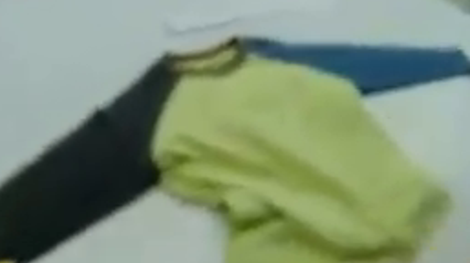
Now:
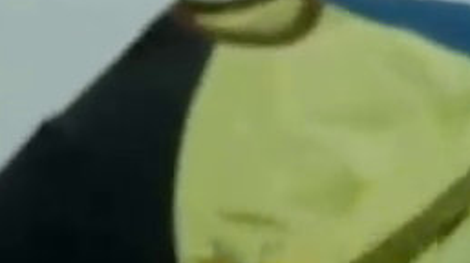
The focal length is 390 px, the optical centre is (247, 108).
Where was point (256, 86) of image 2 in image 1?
[200, 95]
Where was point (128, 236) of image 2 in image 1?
[133, 150]
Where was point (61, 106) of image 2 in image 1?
[104, 104]
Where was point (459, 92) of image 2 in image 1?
[322, 95]
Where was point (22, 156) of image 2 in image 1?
[86, 122]
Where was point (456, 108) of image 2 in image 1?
[316, 103]
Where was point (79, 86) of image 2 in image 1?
[113, 96]
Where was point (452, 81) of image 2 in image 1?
[319, 90]
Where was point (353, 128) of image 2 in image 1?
[246, 112]
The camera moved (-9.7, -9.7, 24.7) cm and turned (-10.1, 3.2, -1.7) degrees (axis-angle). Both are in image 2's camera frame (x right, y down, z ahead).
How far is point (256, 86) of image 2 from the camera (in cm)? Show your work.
Match in image 1: (200, 95)
Lens distortion: small
With the camera's turn undone = (200, 95) rotated by (10.1, -3.2, 1.7) degrees = (178, 23)
Parallax in x = 178 - 256 = -78 px
Pixels from centre = 178 - 247 = -69 px
Depth = (focal length * move right - pixels from centre * move ahead) / parallax = (390 * (-9.7) - (-69) * 24.7) / (-78) = (-3783 - (-1704.3)) / (-78) = -2078.7 / (-78) = 26.6 cm
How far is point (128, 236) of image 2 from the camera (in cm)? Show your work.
Match in image 1: (133, 150)
Lens distortion: too large to triangulate
Depth by eye ~ 18.3 cm
